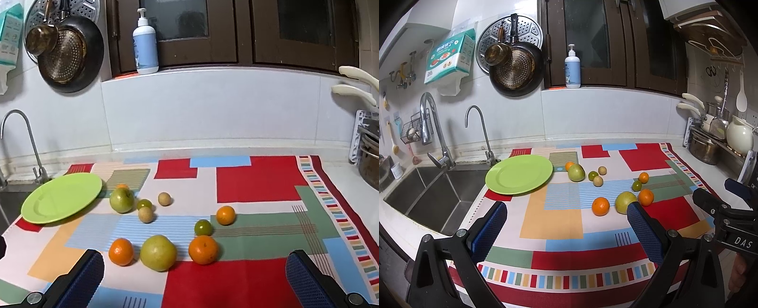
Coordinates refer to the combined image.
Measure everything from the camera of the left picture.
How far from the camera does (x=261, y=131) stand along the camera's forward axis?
577 mm

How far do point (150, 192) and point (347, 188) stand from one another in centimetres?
46.5

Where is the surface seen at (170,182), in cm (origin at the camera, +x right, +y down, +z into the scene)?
(-4.4, 6.7, 51.7)

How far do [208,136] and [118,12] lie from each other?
46.5 centimetres

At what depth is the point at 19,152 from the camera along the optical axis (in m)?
0.673

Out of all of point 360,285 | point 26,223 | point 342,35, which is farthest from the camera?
point 342,35

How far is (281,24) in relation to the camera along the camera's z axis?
1.695 ft

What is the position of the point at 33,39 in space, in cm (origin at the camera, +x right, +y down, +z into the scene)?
(-39.8, -31.4, 41.7)

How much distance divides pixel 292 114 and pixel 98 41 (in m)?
0.547

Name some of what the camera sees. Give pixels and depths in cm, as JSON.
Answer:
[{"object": "green plate", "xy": [61, 198], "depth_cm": 47.3}]

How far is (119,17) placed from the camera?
547mm

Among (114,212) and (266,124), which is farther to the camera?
(266,124)

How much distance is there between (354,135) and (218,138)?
0.402 m

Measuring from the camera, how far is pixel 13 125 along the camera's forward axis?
2.065 ft

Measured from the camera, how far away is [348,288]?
200 mm

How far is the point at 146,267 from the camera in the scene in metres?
0.284

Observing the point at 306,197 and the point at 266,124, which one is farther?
the point at 266,124

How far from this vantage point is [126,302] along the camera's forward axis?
22.7 centimetres
